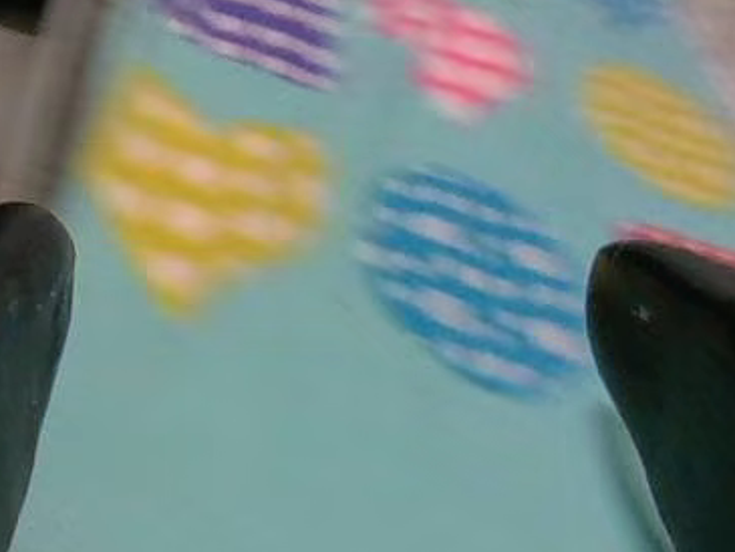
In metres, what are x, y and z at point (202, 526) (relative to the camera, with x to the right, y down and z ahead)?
(-0.054, 0.081, 0.270)

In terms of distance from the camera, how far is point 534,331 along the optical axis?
1.323 ft

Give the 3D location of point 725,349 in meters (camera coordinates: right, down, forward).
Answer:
(0.032, 0.006, 0.078)

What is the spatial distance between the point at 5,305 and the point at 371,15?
1.537ft

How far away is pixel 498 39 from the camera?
1.858ft

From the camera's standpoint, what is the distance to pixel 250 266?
1.123 ft

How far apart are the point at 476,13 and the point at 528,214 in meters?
0.190

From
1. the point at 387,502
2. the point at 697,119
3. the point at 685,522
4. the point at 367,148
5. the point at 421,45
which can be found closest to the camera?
the point at 685,522

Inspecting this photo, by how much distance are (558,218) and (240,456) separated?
25.4 centimetres

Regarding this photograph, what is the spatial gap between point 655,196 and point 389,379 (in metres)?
0.273

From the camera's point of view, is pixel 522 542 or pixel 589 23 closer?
pixel 522 542

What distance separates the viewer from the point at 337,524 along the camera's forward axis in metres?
0.294

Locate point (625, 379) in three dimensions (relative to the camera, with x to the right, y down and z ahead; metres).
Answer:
(0.029, 0.012, 0.099)

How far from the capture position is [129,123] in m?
0.355

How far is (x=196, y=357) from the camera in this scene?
304mm

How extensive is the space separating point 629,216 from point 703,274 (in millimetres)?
436

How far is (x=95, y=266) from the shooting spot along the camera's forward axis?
1.000ft

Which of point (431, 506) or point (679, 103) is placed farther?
point (679, 103)

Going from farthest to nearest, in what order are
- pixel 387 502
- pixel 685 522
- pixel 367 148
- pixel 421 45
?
pixel 421 45 → pixel 367 148 → pixel 387 502 → pixel 685 522

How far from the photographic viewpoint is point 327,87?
0.443 metres

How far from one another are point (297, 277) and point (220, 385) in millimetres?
68

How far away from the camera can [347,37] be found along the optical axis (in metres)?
0.483

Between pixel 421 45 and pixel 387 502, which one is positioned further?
pixel 421 45
